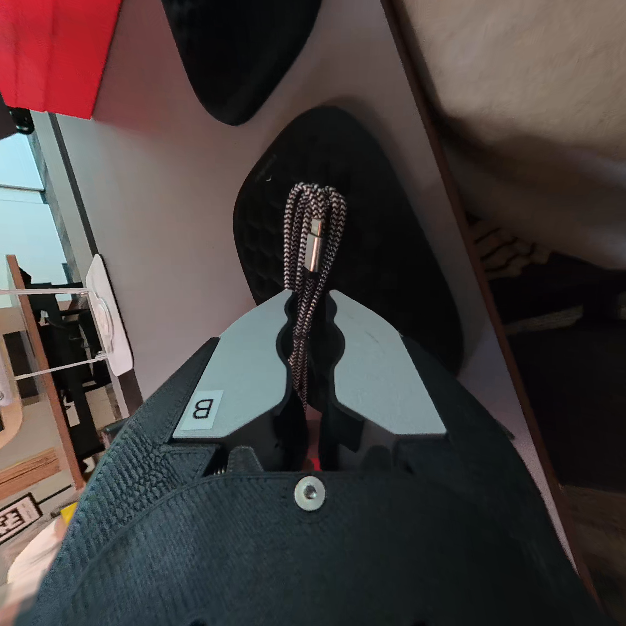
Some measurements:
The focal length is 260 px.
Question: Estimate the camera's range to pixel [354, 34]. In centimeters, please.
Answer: 13.8 cm.

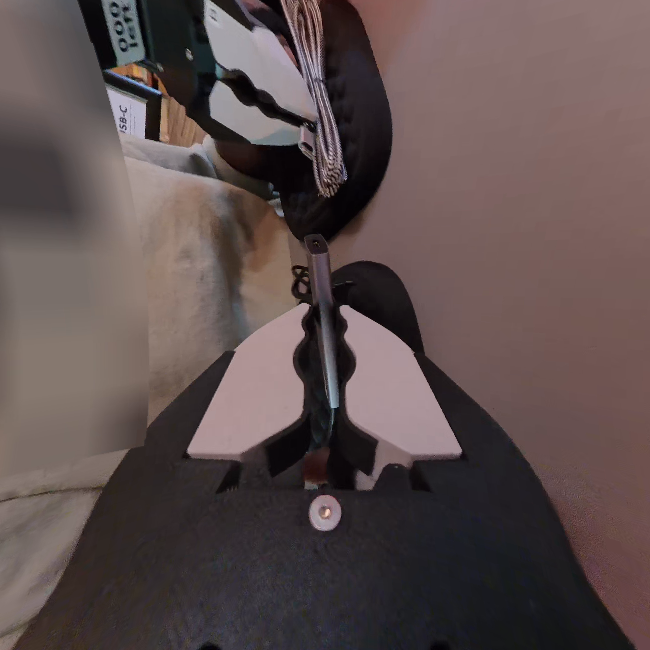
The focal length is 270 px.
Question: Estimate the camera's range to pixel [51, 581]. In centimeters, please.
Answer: 20.7 cm.

